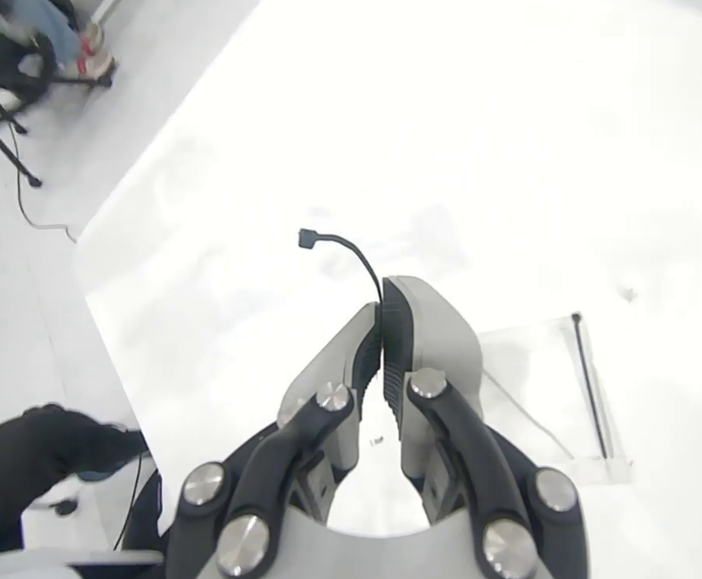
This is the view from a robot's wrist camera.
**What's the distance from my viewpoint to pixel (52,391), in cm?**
The camera is 171.3 cm from pixel (52,391).

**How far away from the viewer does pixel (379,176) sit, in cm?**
Looks like 32.3 cm.

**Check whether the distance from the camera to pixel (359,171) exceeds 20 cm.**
yes

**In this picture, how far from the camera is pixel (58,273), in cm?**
Maybe 191.8 cm.

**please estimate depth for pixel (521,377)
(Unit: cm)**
Pixel (521,377) sits about 23.5 cm away.

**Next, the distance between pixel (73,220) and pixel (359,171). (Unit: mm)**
My estimate is 2110 mm.

